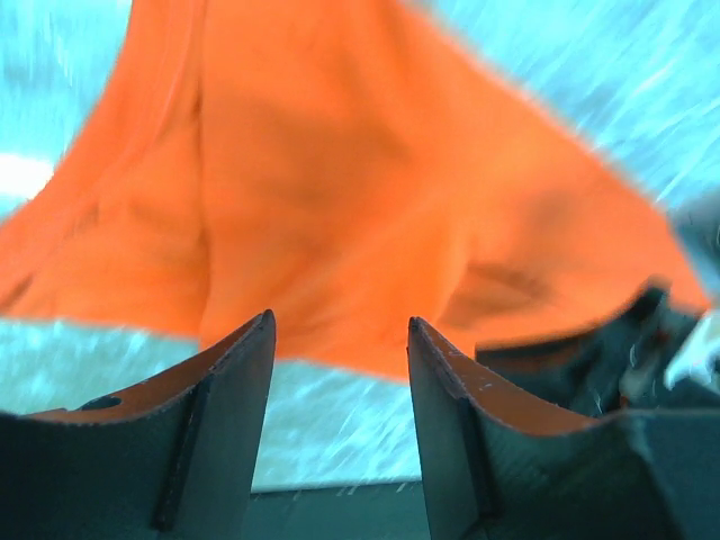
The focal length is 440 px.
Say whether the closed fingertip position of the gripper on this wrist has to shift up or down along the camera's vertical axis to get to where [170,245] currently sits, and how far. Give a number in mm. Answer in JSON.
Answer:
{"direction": "up", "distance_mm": 32}

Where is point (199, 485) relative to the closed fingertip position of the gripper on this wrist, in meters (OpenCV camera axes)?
(-0.024, 0.022, -0.067)

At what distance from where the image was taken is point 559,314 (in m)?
0.382

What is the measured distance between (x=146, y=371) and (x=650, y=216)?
41.5cm

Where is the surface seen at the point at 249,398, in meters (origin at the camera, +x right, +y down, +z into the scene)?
(-0.029, 0.033, 0.116)

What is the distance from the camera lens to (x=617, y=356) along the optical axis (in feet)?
0.614

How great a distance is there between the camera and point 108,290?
23.0 centimetres

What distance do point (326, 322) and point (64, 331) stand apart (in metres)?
0.148

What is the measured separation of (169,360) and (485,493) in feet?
0.785

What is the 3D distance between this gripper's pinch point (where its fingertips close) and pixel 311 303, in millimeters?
134

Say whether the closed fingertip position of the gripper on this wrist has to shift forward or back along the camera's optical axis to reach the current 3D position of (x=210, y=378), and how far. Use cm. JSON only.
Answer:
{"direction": "back", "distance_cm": 6.0}

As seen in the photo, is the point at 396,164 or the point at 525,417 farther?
the point at 396,164

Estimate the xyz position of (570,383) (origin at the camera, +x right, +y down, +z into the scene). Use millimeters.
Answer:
(101, 52, 207)

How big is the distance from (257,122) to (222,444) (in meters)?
0.174

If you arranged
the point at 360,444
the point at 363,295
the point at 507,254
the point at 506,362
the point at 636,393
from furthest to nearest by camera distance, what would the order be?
the point at 360,444, the point at 507,254, the point at 363,295, the point at 506,362, the point at 636,393

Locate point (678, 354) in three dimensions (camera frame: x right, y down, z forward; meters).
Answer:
(0.131, 0.034, 0.179)

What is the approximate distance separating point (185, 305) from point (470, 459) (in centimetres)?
21.5

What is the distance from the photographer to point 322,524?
0.377 metres

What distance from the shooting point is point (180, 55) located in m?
0.199

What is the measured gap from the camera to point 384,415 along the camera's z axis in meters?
0.354

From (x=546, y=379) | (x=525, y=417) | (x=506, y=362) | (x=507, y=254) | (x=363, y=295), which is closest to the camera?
(x=525, y=417)

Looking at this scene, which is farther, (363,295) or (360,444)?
(360,444)

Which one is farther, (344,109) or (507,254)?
(507,254)

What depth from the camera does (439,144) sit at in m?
0.266

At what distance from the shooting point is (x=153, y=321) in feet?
0.810

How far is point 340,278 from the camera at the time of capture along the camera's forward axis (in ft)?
0.928

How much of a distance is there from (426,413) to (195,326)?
0.607 ft
